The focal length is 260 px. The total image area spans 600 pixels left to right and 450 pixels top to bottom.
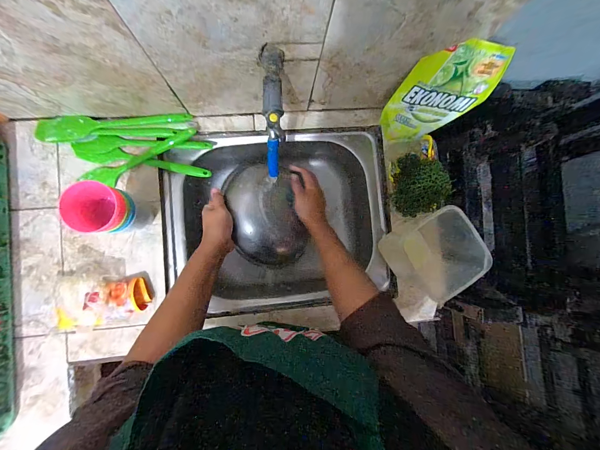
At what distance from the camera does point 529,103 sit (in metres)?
0.629

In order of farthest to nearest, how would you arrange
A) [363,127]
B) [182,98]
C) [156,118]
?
1. [363,127]
2. [156,118]
3. [182,98]

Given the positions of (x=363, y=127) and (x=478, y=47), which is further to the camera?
(x=363, y=127)

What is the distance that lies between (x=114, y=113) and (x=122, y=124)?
0.025m

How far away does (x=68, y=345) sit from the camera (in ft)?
1.693

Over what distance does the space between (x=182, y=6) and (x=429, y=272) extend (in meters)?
0.621

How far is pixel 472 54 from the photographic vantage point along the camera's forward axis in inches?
16.13

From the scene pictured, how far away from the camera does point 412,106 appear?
1.682ft

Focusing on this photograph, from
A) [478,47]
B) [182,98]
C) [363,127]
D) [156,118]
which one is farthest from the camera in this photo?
[363,127]

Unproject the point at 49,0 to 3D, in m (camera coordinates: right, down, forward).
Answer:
(-0.268, -0.240, 0.282)

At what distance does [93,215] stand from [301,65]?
0.394 m

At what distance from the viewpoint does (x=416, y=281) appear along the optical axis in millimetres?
588

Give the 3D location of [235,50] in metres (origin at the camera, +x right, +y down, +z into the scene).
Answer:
(-0.093, -0.251, 0.379)

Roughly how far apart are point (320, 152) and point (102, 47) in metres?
0.470

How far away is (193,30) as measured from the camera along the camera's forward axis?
33.6cm

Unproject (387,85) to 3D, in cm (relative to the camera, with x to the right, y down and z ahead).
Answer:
(16.7, -26.8, 50.5)

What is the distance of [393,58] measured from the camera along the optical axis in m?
0.425

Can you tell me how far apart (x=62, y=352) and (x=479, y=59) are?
91.3 centimetres

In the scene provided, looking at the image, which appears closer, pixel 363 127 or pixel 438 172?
pixel 438 172

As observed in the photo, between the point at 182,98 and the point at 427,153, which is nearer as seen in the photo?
the point at 182,98

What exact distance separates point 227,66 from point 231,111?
15.4cm

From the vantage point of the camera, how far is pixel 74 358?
1.701 feet

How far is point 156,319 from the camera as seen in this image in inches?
15.39
